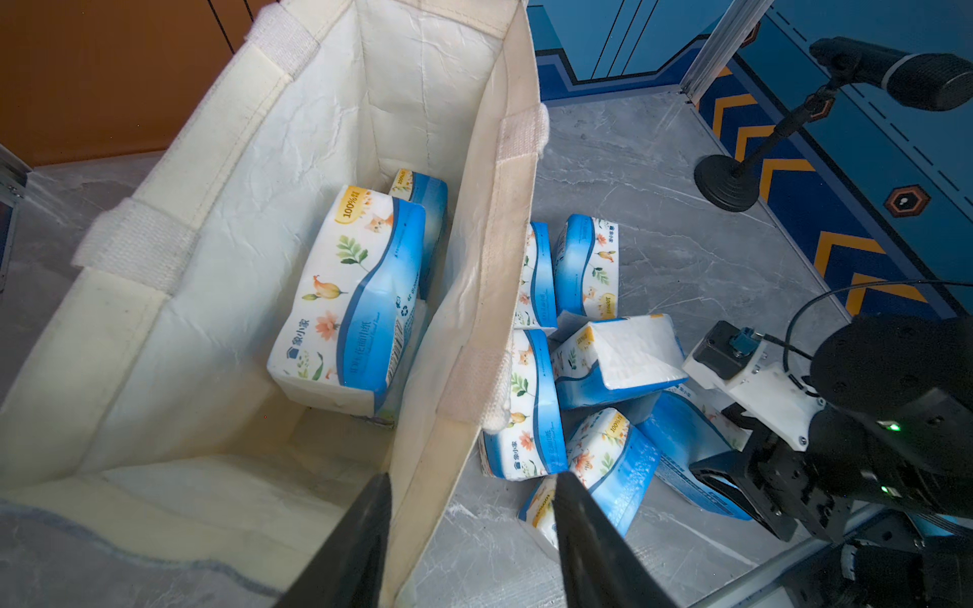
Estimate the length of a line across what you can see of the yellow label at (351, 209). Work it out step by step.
True span ≈ 3.0 cm
Endpoints: (343, 224), (363, 188)
Span in pixels = √((363 - 343)² + (224 - 188)²) = 41 px
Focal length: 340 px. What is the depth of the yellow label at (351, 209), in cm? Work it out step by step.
Distance from the camera = focal length · true span / span in pixels = 340 · 3.0 / 41 = 24.9 cm
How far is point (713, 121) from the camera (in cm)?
75.7
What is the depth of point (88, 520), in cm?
12.2
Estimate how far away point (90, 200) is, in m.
0.45
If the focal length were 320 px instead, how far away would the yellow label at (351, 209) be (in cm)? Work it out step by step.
Distance from the camera = focal length · true span / span in pixels = 320 · 3.0 / 41 = 23.4 cm
